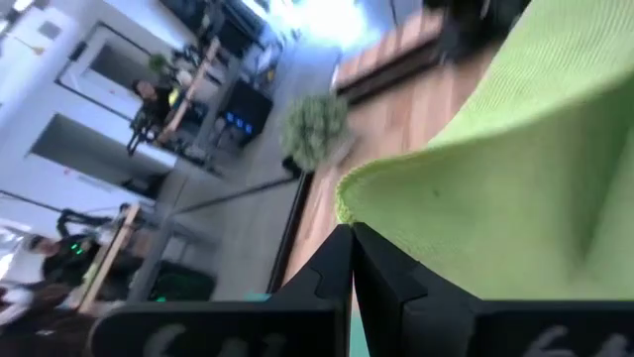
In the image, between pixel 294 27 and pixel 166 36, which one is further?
pixel 294 27

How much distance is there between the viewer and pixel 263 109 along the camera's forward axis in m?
3.674

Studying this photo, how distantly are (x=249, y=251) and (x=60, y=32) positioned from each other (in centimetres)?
310.2

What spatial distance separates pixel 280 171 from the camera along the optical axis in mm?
2788

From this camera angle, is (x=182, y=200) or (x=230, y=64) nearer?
(x=230, y=64)

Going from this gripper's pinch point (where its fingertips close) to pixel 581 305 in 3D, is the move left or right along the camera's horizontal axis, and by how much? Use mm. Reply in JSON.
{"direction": "right", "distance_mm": 18}

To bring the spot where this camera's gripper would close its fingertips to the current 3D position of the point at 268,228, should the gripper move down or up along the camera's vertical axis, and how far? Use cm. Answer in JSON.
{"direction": "down", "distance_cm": 34.0}

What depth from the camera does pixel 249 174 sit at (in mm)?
3285

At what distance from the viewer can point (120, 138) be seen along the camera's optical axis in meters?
3.672

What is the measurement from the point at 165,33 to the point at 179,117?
1.304 metres

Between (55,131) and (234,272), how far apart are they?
2625 mm

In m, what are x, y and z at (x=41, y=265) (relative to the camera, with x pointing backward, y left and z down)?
(-2.717, 2.387, 0.713)

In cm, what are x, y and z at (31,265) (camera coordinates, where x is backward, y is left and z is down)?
(-268.5, 244.1, 70.5)

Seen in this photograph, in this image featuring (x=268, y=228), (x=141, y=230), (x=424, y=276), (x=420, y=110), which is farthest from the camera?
(x=141, y=230)

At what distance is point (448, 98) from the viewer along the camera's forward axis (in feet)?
1.653

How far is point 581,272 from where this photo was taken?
19.1 cm

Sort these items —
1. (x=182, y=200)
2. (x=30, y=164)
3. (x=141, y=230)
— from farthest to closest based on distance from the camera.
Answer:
(x=182, y=200) > (x=30, y=164) > (x=141, y=230)

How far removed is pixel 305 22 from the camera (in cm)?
422.7

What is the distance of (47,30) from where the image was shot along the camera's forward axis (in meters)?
3.252

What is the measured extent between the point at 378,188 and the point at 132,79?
4309 mm

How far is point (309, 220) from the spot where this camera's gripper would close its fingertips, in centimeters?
52.7

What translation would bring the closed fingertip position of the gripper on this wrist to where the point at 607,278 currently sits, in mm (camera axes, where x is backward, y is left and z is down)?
(-80, -162, 38)

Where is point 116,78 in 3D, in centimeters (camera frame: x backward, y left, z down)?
(-359.0, 229.9, -116.3)

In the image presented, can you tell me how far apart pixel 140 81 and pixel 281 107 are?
5.394 ft

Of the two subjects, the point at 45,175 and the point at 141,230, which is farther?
the point at 45,175

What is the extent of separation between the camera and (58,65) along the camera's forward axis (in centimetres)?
333.4

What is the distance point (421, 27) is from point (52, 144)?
13.442 feet
